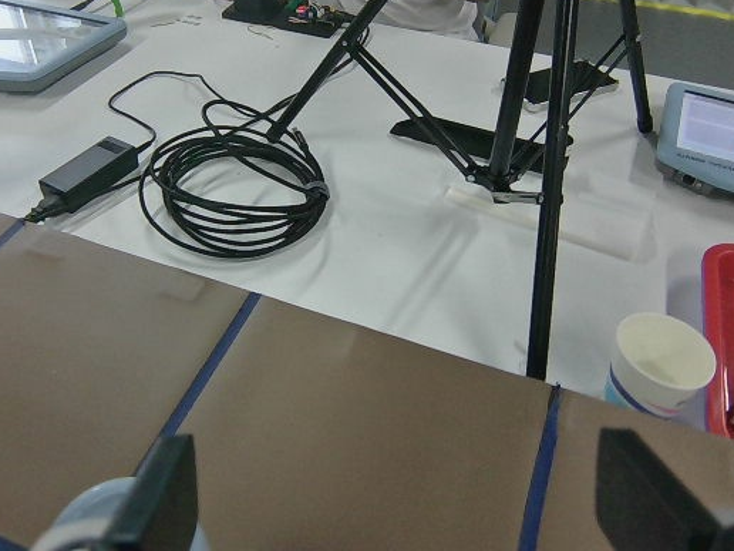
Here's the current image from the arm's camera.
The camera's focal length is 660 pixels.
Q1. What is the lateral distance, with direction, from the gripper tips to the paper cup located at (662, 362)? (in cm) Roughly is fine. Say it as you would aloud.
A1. Right by twenty-two centimetres.

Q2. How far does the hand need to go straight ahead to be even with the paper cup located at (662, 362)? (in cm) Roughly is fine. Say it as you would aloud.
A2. Thirty-two centimetres.

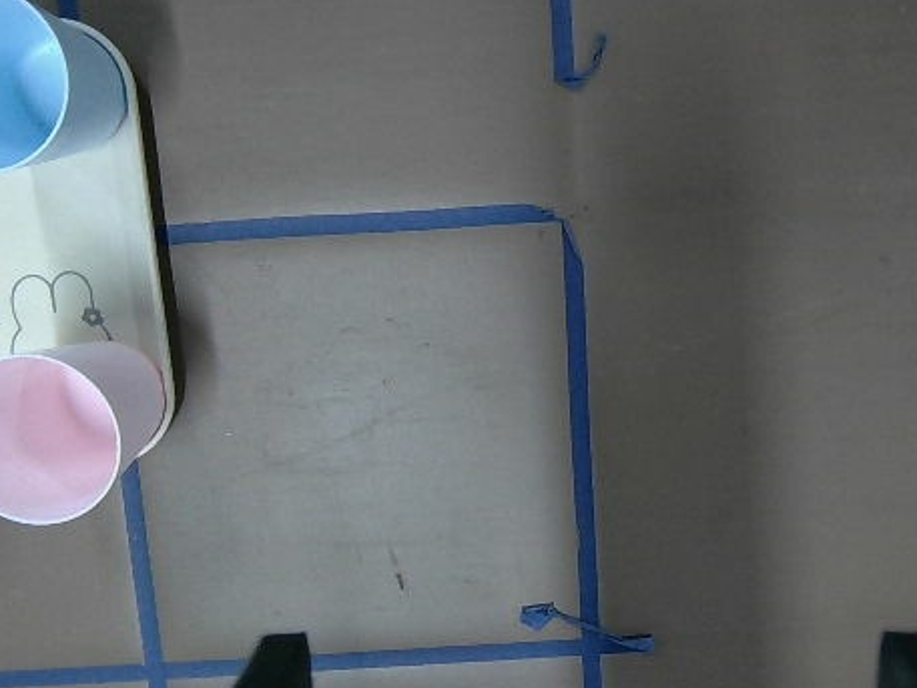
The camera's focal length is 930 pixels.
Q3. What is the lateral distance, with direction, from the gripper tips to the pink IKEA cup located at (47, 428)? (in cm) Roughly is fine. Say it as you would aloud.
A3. Left by twenty-six centimetres.

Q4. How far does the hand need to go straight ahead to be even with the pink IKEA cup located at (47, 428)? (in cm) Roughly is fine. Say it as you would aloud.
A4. Thirty centimetres.

